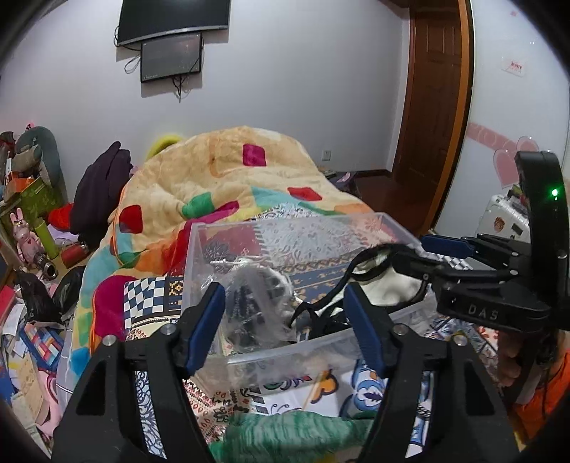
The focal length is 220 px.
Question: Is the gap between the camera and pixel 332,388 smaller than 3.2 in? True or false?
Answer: false

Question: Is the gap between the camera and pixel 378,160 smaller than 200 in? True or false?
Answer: true

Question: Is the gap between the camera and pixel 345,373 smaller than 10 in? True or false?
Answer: true

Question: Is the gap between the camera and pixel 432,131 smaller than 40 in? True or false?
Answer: false

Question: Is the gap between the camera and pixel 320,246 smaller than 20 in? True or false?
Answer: true

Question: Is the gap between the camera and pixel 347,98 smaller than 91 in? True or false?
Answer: true

